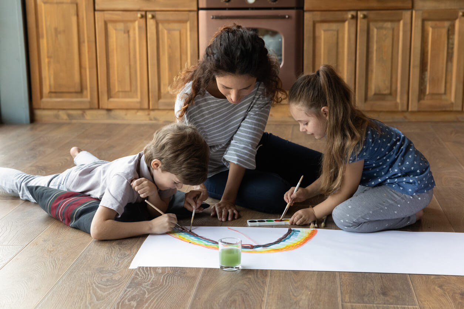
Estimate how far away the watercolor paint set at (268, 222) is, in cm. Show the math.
Opposite edges: (247, 223), (288, 221)
Actual size ≈ 13.7 cm
Size in the image = sqrt((288 - 247)^2 + (223 - 221)^2) = 41 px
Focal length ≈ 490 px
Distance from the camera = focal length * actual size / size in the image = 490 * 13.7 / 41 = 163.7 cm
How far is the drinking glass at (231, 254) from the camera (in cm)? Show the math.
Opposite edges: (229, 237), (229, 270)
Actual size ≈ 8.6 cm
Size in the image = 270 - 237 = 33 px
Distance from the camera = focal length * actual size / size in the image = 490 * 8.6 / 33 = 127.7 cm
